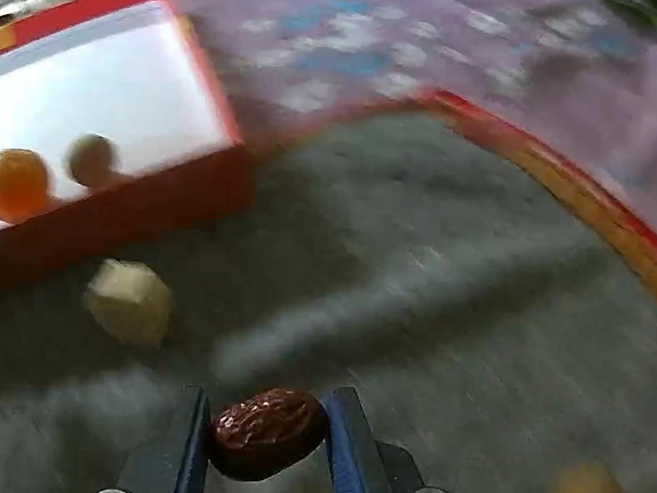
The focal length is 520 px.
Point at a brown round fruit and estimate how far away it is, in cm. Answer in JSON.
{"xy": [260, 436], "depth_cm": 11.2}
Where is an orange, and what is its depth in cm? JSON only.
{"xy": [14, 180], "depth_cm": 19.0}
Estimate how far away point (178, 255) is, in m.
0.191
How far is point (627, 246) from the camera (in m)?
0.153
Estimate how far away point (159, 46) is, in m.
0.303
